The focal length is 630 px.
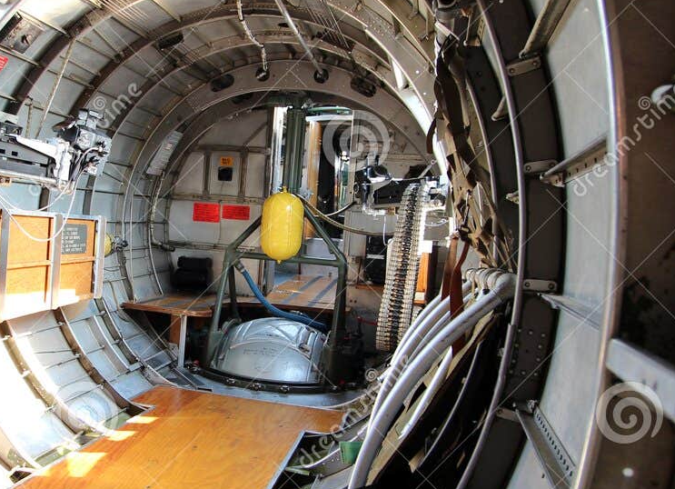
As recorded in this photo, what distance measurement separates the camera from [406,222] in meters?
9.59

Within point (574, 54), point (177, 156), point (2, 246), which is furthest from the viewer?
point (177, 156)

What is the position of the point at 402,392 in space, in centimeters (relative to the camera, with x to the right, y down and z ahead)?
(33, 80, 346)

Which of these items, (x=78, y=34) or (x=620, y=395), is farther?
(x=78, y=34)

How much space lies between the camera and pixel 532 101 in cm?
294

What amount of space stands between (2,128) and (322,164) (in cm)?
1133

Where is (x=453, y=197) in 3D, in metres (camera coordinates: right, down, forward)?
(0.90, -0.36, 5.56)

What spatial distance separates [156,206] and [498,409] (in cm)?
1032

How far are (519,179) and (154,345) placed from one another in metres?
8.56

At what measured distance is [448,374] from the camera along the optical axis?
147 inches

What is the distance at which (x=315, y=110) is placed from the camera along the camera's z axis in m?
13.3

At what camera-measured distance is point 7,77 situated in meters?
7.29

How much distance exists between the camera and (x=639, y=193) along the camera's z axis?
160cm

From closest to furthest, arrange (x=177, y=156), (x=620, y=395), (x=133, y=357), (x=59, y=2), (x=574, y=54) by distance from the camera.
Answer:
(x=620, y=395) < (x=574, y=54) < (x=59, y=2) < (x=133, y=357) < (x=177, y=156)

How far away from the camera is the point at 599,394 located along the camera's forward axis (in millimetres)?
1597

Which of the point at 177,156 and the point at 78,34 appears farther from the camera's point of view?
the point at 177,156

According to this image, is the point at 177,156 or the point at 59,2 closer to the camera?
the point at 59,2

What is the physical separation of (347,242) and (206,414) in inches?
227

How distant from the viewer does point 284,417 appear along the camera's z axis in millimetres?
8393

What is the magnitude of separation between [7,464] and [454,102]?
5.42 metres

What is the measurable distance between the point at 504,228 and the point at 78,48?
22.3 ft

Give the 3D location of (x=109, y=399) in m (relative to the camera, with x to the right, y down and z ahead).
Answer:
(-3.15, 2.14, 8.16)

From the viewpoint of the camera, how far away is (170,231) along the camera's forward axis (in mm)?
12658
